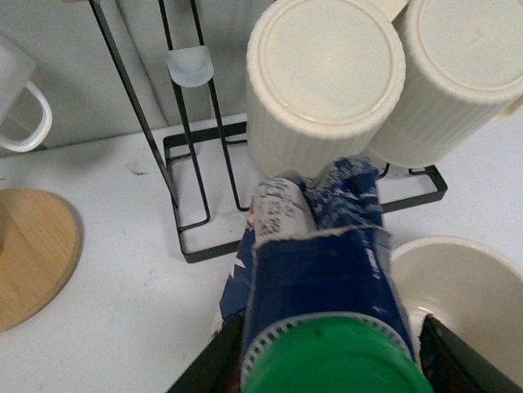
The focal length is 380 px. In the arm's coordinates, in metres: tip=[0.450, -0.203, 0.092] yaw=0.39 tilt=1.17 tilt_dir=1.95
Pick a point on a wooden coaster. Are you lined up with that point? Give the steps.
Wooden coaster: pixel (24, 256)
Spot straight below the gripper: (325, 317)
Offset right in the image ≈ -0.203 m
Offset up in the image ≈ 0.114 m
Image right, in the arm's axes = (cos(yaw), sin(yaw)) = (cos(0.39), sin(0.39)) = (0.925, 0.380)
Image up, in the arm's axes = (-sin(yaw), cos(yaw)) = (-0.380, 0.925)
Move = offset right × image right + offset up × image up = -0.203 × (0.925, 0.380) + 0.114 × (-0.380, 0.925) = (-0.231, 0.028) m
Goal = tip + move = (0.450, -0.203) + (-0.231, 0.028) = (0.219, -0.175) m
Distance to move = √((-0.231)² + 0.028²) = 0.233 m
Lined up (within 0.02 m)? 0.233 ≥ 0.02, so no
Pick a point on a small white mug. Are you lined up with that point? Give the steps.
Small white mug: pixel (10, 95)
Spot straight below the gripper: (325, 317)
Offset right in the image ≈ -0.165 m
Offset up in the image ≈ 0.145 m
Image right, in the arm's axes = (cos(yaw), sin(yaw)) = (cos(0.39), sin(0.39)) = (0.925, 0.380)
Image up, in the arm's axes = (-sin(yaw), cos(yaw)) = (-0.380, 0.925)
Move = offset right × image right + offset up × image up = -0.165 × (0.925, 0.380) + 0.145 × (-0.380, 0.925) = (-0.208, 0.071) m
Goal = tip + move = (0.450, -0.203) + (-0.208, 0.071) = (0.242, -0.132) m
Distance to move = √((-0.208)² + 0.071²) = 0.220 m
Lined up (within 0.02 m)? 0.220 ≥ 0.02, so no
